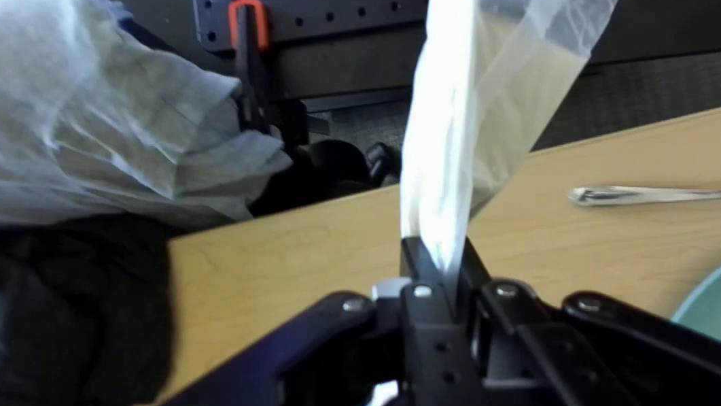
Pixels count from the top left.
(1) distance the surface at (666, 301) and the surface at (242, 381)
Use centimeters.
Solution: Approx. 34.3 cm.
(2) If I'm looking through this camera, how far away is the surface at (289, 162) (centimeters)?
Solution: Approx. 40.0 cm.
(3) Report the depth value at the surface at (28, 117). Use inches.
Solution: Approx. 10.7 in.
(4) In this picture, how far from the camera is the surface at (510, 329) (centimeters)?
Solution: Approx. 11.1 cm.
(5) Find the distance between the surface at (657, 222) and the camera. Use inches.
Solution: Approx. 13.4 in.
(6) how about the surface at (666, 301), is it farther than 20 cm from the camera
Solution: Yes.
